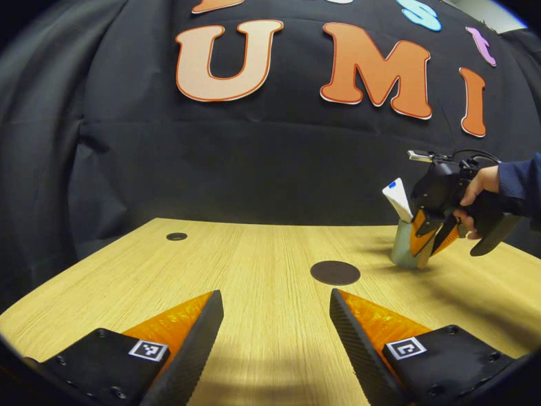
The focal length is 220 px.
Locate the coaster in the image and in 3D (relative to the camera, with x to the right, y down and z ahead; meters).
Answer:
(335, 272), at (0.138, 0.170, 0.438)

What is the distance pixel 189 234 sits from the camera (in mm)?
604

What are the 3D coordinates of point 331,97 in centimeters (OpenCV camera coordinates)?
(17.4, -34.5, 55.2)

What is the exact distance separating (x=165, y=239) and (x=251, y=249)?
0.244m

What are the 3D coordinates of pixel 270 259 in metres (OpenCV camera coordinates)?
(0.000, 0.150, 0.500)

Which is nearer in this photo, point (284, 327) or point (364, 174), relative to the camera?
point (284, 327)

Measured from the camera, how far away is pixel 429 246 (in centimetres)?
35.6

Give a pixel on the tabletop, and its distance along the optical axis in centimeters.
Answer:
[220,257], 49.4 centimeters

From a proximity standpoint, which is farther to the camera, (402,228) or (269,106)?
(269,106)

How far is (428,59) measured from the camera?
0.459m

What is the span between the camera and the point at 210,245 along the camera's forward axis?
55.1 centimetres

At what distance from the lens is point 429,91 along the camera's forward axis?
1.691 feet

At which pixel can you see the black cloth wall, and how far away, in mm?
[248,167], 645 mm

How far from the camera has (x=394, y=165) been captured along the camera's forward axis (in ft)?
2.081

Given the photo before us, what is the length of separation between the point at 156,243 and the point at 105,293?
0.251 meters

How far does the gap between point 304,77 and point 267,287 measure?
24.10 inches

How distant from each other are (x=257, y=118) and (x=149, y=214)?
51.7 centimetres

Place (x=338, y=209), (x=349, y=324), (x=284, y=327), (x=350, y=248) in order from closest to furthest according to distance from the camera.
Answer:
1. (x=349, y=324)
2. (x=284, y=327)
3. (x=350, y=248)
4. (x=338, y=209)

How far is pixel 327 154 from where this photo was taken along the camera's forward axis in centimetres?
62.6

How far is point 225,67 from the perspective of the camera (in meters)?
0.515
